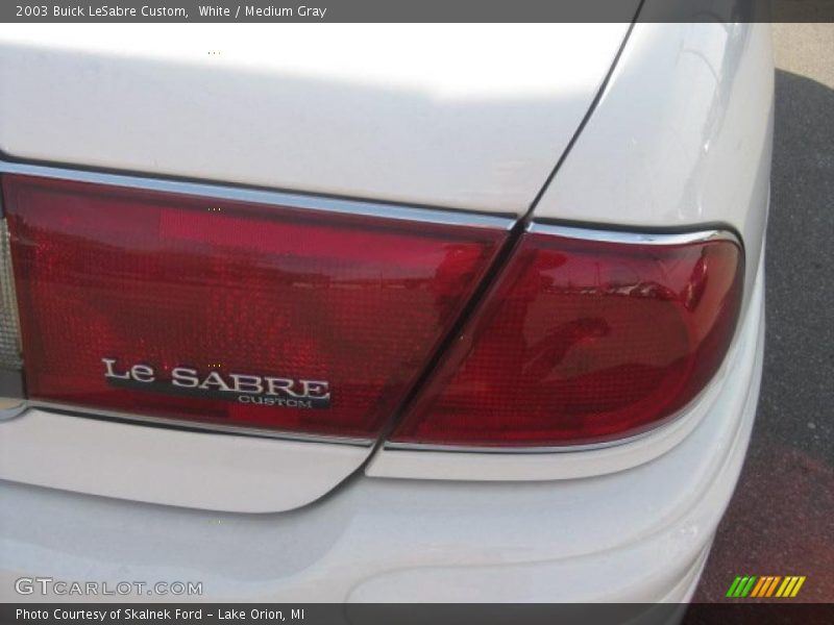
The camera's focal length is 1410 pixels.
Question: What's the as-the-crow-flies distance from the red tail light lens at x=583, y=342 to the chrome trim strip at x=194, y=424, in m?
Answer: About 0.333 m.

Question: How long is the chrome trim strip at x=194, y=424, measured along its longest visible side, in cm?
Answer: About 29.5 cm.

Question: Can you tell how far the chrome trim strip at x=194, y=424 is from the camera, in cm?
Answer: About 118.7 cm.

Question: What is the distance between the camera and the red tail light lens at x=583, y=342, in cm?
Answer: About 114.7 cm.

